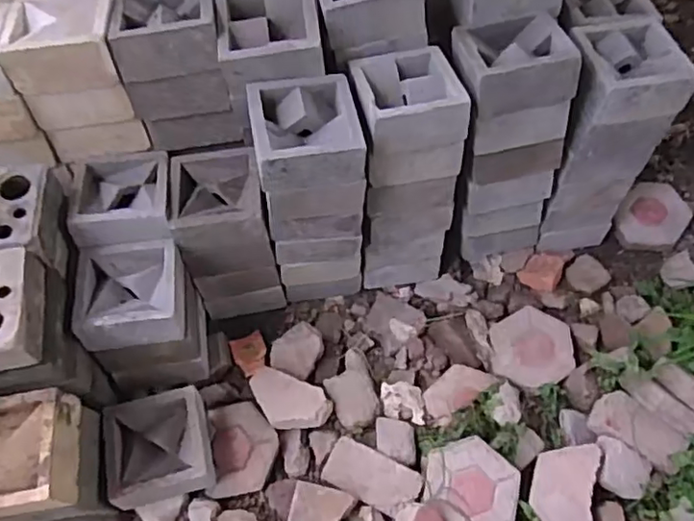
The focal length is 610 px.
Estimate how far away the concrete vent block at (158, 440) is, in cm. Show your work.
Endpoints: (104, 460), (209, 431)
Physical size ~ 23.6 cm
Apparent size = sqrt((209 - 104)**2 + (460 - 431)**2) = 109 px
Depth = focal length * physical size / apparent size = 610 * 23.6 / 109 = 132.1 cm
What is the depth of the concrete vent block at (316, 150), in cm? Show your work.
Endpoints: (252, 140), (361, 126)
Physical size ~ 21.7 cm
Apparent size = sqrt((361 - 252)**2 + (140 - 126)**2) = 110 px
Depth = focal length * physical size / apparent size = 610 * 21.7 / 110 = 120.3 cm
